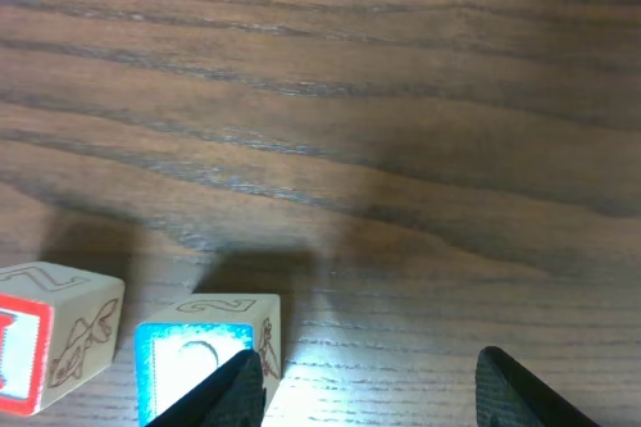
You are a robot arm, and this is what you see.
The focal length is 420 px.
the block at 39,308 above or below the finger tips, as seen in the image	above
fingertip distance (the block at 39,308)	8 cm
